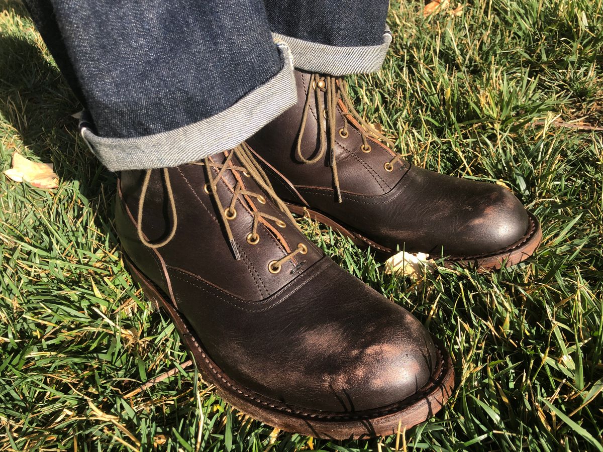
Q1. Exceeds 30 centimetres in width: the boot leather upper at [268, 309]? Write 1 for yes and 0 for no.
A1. 0

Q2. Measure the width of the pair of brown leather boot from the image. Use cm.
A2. 27.7 centimetres

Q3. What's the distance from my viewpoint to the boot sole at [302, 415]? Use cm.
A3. 48.3 centimetres

